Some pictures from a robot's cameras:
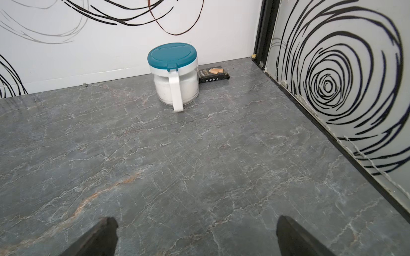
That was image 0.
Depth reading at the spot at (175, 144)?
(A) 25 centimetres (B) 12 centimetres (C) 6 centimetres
A
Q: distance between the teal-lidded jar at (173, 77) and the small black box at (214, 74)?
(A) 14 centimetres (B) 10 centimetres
A
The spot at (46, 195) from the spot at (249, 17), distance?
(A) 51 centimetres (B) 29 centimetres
A
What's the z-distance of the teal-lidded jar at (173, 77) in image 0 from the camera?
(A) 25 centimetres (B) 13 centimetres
A
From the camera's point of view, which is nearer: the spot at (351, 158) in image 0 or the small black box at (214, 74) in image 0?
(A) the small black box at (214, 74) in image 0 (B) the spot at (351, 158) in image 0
B
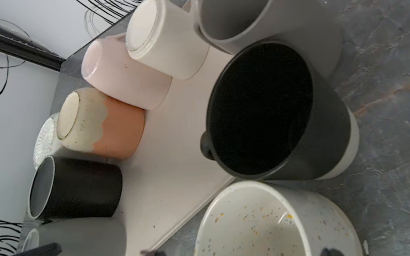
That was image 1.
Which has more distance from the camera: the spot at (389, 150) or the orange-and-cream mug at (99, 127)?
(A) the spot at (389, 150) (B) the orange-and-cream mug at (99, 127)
B
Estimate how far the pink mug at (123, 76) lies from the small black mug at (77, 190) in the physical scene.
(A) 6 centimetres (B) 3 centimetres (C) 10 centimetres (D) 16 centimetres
D
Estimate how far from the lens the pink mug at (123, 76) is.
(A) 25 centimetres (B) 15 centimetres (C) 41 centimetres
C
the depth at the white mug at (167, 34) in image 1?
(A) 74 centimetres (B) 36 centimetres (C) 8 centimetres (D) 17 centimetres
B
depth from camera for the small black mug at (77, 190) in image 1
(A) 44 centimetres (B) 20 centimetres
A
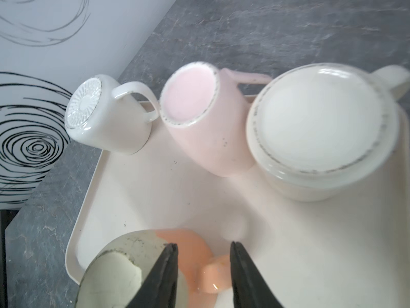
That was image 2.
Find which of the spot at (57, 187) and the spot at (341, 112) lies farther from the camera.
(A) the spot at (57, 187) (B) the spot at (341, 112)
A
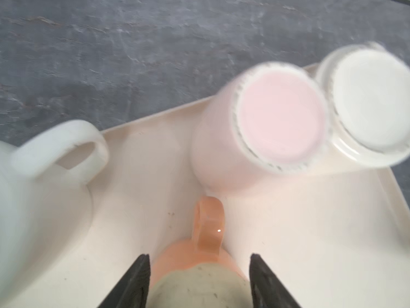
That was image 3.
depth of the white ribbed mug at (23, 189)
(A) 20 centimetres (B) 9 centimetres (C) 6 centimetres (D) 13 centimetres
B
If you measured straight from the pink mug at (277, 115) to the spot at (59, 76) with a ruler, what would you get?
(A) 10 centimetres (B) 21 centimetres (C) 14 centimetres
B
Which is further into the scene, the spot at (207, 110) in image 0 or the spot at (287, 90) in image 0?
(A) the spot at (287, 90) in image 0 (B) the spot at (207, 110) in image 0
A
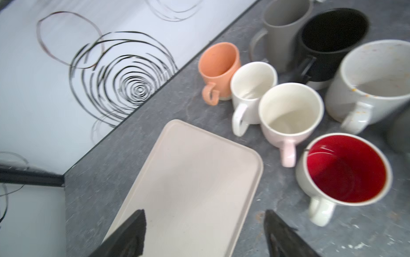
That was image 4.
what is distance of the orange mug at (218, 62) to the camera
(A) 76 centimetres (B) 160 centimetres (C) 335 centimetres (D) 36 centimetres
D
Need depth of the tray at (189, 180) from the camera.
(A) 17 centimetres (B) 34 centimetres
B
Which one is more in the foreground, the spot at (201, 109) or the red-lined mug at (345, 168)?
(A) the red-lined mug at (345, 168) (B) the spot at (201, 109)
A
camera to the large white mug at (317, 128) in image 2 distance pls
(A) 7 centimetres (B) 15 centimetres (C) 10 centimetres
C
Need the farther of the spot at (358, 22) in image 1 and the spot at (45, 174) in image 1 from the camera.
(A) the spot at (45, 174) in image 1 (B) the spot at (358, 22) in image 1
A
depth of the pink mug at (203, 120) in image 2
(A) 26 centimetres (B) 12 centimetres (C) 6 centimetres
B
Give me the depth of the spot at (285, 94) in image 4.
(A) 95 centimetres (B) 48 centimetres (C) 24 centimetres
C
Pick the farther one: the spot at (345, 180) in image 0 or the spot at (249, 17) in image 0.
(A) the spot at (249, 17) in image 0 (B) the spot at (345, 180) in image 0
A
